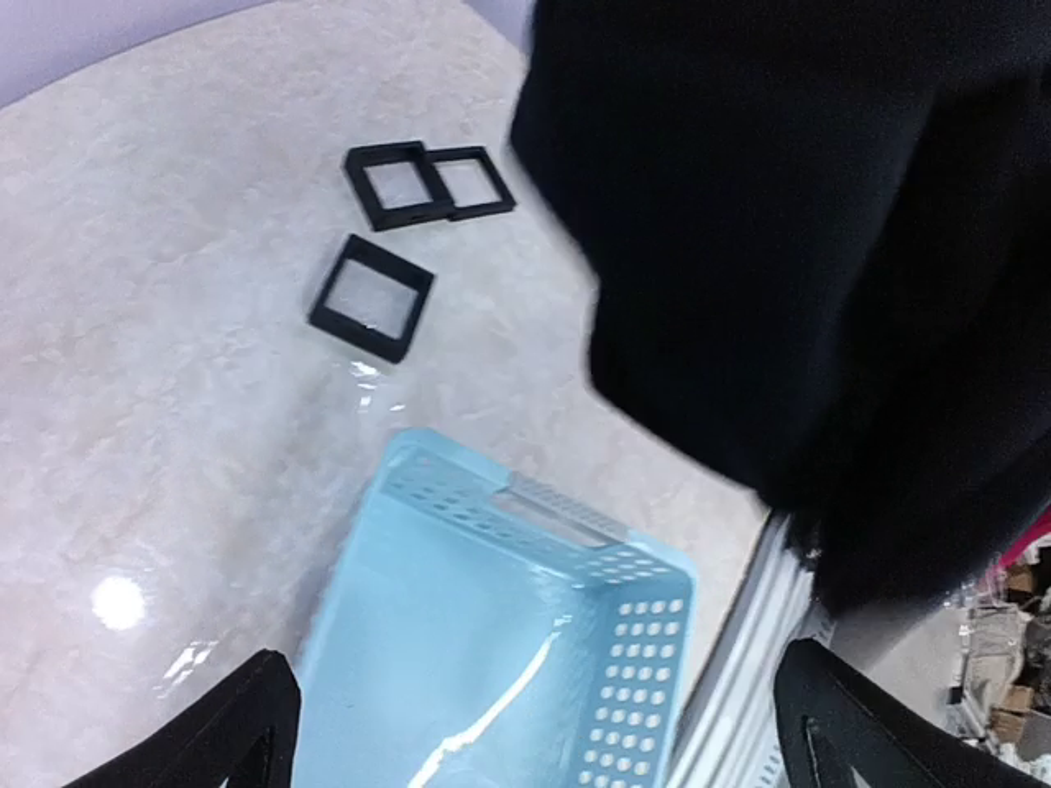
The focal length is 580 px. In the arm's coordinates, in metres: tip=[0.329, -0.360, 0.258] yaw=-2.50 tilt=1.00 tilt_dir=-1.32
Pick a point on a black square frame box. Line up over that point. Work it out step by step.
Black square frame box: at (325, 319)
Spot straight below the gripper: (304, 649)
Error right in the picture ≈ -0.015 m (measured in the arm's xy plane; from this camera angle, the point appears right of the landing spot)
Error up in the picture ≈ 0.201 m
Picture right, in the arm's axes = (cos(yaw), sin(yaw)) = (cos(-2.50), sin(-2.50)) = (-0.801, -0.598)
Picture up, in the arm's axes = (-sin(yaw), cos(yaw)) = (0.598, -0.801)
Move = error right × picture right + error up × picture up = -0.015 × (-0.801, -0.598) + 0.201 × (0.598, -0.801) = (0.132, -0.152) m
Goal = tip + move = (0.329, -0.360) + (0.132, -0.152) = (0.461, -0.512) m
Length of the move = √(0.132² + (-0.152)²) = 0.201 m
Lined up to begin with (within 0.02 m)? 0.201 ≥ 0.02, so no
